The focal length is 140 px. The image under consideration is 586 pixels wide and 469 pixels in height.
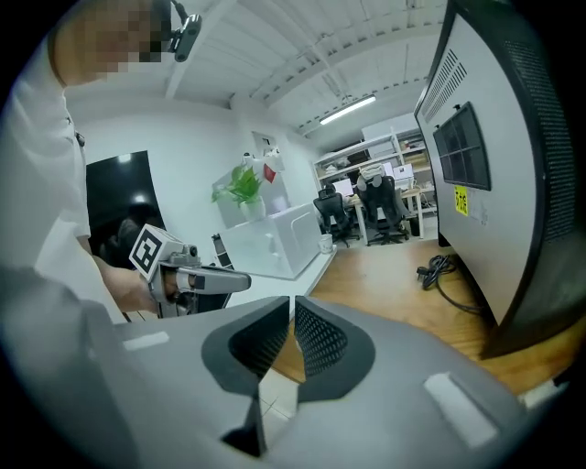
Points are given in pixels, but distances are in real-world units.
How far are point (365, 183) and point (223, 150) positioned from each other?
177.1 centimetres

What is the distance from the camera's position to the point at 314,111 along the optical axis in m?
2.55

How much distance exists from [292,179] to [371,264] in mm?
2114

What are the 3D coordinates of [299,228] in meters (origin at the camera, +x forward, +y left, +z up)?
(0.568, -0.025, 0.014)

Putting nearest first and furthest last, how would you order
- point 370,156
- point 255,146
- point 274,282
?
point 274,282, point 255,146, point 370,156

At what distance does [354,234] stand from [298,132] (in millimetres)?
2866

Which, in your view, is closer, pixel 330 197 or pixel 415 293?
pixel 415 293

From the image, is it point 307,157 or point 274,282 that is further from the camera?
point 307,157

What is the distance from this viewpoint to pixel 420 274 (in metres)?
0.29

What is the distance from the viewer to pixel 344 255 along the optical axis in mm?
638

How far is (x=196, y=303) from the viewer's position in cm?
19.2

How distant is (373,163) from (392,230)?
66.90 inches

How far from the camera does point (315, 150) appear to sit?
359.0 centimetres

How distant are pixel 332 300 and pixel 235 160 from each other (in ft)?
6.01

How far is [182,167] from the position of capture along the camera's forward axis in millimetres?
1073

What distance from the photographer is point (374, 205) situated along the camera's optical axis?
164.7cm

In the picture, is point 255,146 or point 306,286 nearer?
point 306,286

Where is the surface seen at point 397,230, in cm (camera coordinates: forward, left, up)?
(185.4, -161.3, 2.2)

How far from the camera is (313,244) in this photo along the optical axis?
637 millimetres

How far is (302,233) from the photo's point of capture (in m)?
0.58

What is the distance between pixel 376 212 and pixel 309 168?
6.527ft

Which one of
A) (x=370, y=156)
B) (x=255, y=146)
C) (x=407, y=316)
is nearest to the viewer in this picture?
(x=407, y=316)

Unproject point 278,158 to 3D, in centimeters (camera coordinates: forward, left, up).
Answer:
(196.2, 22.8, 111.2)
